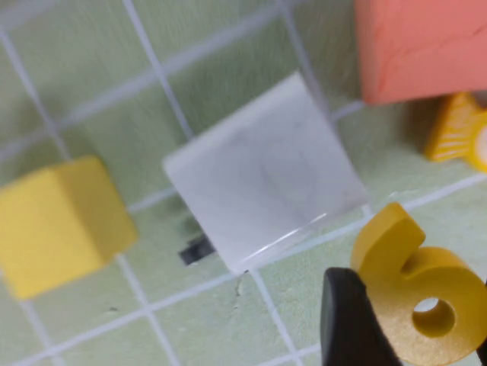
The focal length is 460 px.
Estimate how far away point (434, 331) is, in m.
0.115
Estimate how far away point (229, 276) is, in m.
0.182
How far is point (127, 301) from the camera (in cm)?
19.0
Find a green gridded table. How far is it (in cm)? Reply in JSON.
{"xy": [84, 84], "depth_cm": 17.3}
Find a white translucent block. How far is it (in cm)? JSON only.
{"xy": [262, 172], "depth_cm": 14.1}
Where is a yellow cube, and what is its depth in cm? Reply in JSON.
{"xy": [57, 224], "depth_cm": 15.1}
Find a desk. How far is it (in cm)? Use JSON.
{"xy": [91, 98], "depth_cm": 17.4}
